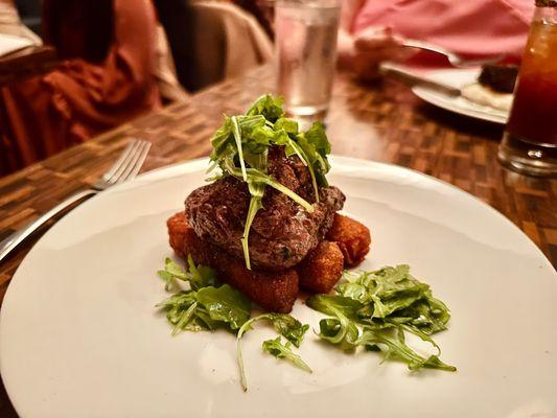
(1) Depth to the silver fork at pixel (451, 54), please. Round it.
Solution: 35 inches
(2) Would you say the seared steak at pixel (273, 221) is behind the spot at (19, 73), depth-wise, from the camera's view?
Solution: No
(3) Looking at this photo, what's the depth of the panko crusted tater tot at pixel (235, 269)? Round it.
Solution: 18 inches
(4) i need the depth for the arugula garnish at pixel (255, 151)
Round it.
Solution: 18 inches
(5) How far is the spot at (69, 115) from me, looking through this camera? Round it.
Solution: 40 inches
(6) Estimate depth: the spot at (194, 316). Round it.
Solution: 17 inches
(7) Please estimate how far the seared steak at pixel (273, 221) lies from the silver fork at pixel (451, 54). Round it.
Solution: 21 inches
